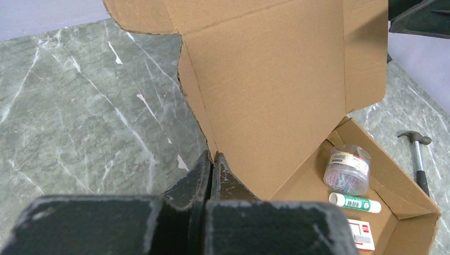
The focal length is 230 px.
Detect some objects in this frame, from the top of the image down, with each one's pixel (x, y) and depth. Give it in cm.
claw hammer: [415, 137]; 45.2 cm
clear plastic jar: [347, 171]; 32.2 cm
white green glue stick: [346, 201]; 33.3 cm

